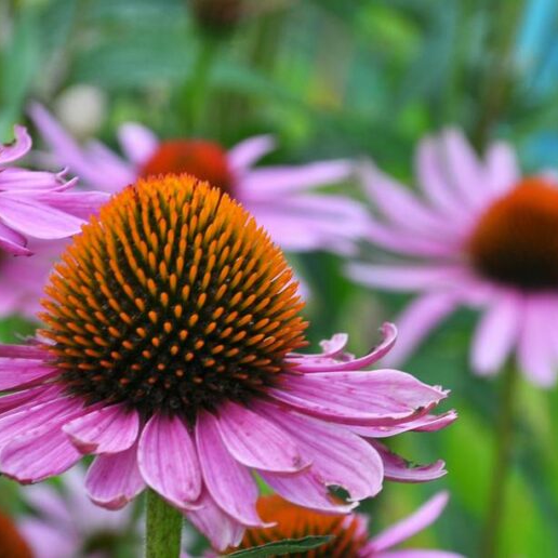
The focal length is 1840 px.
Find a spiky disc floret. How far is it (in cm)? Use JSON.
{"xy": [172, 303], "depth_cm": 28.3}
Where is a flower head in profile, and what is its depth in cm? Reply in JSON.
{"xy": [181, 375], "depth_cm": 27.6}
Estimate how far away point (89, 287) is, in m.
0.29
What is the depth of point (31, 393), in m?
0.28
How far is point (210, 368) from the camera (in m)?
0.28
